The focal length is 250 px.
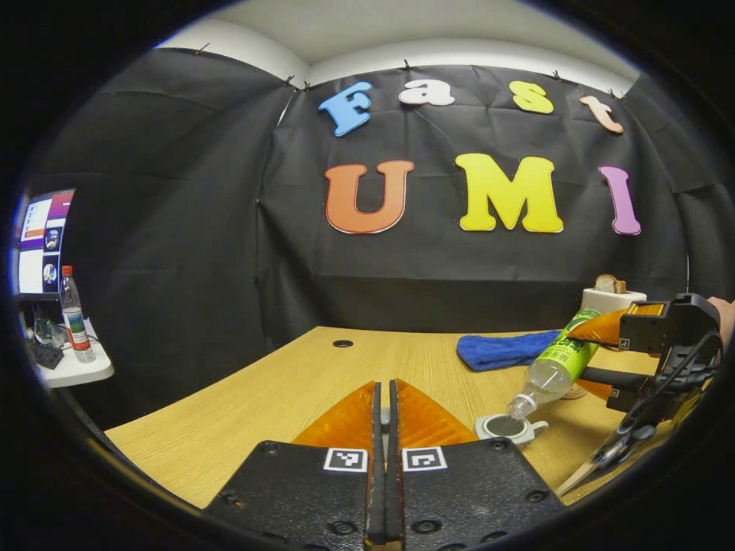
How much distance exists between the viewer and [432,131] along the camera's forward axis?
27.67 inches

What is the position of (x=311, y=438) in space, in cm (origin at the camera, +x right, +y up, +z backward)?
(-2.6, -7.8, -8.1)

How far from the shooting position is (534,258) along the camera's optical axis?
59.5 centimetres

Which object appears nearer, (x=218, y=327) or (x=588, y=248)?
(x=588, y=248)

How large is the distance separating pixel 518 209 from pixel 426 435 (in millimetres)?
753

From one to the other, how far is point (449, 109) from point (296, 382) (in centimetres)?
105.8

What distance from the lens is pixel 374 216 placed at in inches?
29.89

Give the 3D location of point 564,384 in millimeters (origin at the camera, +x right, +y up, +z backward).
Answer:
(179, -114, -148)

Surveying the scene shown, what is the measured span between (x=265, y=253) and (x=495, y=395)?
839 millimetres

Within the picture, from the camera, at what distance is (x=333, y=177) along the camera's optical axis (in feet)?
2.650

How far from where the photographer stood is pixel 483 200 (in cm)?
65.4

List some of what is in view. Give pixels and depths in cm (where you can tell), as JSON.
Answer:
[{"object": "blue cloth", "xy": [501, 350], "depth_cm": 43.3}, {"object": "wooden table", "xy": [291, 390], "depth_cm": 35.4}, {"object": "white teapot", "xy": [507, 428], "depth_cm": 16.4}, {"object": "monitor", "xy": [40, 241]}, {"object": "red-capped bottle", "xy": [73, 314]}, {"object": "white toaster", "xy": [609, 300]}]

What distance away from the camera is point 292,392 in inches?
13.75

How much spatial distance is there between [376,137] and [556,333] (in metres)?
0.926

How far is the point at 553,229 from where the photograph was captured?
572mm

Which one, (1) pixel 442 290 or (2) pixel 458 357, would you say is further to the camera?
(1) pixel 442 290

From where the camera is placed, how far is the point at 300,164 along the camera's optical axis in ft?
2.692

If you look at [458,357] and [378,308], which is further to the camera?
[378,308]
